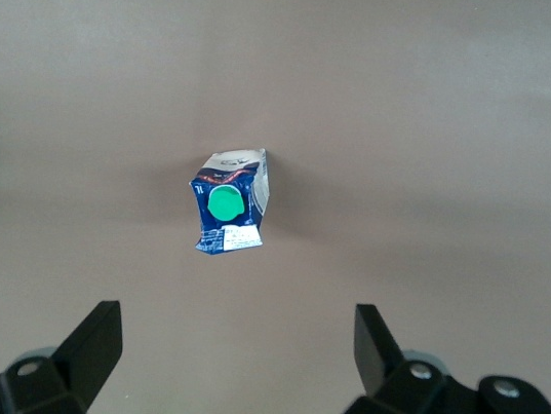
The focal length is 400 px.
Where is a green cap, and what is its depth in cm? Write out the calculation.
Location: (226, 205)
Edges: (219, 186), (230, 219)
Span in the image = sqrt((230 - 219)**2 + (219 - 186)**2) = 35 px
True span ~ 3.2 cm
Distance = focal length * true span / span in the image = 400 * 3.2 / 35 = 36.6 cm
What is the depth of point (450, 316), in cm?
60.6
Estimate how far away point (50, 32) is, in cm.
53.9
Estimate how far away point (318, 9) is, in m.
0.527
